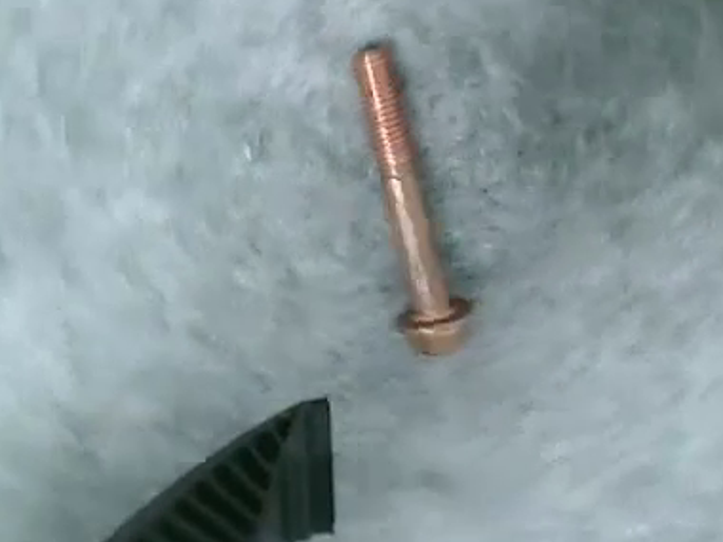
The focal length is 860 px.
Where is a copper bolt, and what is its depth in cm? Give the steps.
Pixel: (408, 194)
Endpoints: (387, 43), (442, 352)
Size in the image = √((442 - 387)² + (352 - 43)²) = 314 px
True size ≈ 8.1 cm
Depth = focal length × true size / size in the image = 860 × 8.1 / 314 = 22.2 cm
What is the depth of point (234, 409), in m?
0.23
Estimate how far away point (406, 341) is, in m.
0.23
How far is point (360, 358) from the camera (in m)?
0.23
